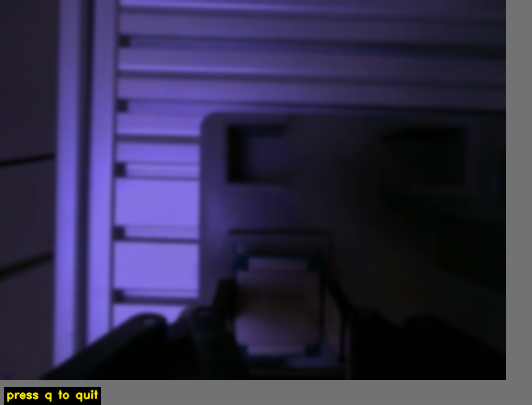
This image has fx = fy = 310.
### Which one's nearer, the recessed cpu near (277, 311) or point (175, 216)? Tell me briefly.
The recessed cpu near (277, 311), it seems.

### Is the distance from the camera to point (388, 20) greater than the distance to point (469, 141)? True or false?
true

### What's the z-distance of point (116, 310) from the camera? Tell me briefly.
Depth: 19.5cm.

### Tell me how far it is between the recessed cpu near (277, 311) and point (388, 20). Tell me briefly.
Best guess: 18.5cm.

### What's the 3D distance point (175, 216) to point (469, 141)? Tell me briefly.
Best guess: 16.4cm.

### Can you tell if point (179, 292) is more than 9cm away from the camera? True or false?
true

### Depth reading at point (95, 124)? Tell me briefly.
19.3cm, roughly.

